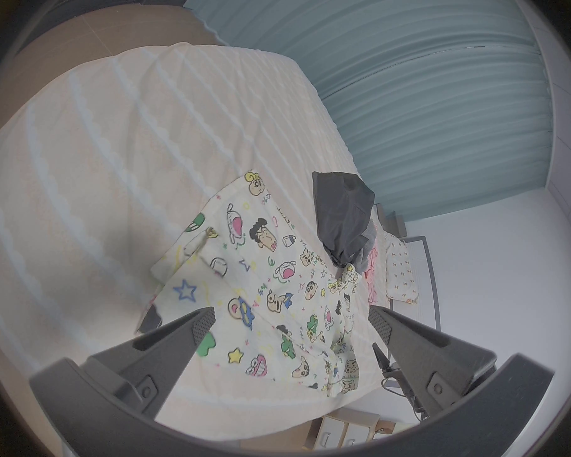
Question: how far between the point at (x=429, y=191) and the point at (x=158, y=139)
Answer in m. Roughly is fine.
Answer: I get 2.17 metres.

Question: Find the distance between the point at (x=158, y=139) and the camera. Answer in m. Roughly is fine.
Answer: Roughly 0.17 metres.

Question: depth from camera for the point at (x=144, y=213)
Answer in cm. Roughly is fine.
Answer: The point at (x=144, y=213) sits about 15 centimetres away.

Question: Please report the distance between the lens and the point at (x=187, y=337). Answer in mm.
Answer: I'd estimate 64 millimetres.

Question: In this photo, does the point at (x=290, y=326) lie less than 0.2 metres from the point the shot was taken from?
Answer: No

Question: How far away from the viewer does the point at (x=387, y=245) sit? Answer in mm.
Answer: Estimated at 1394 millimetres.

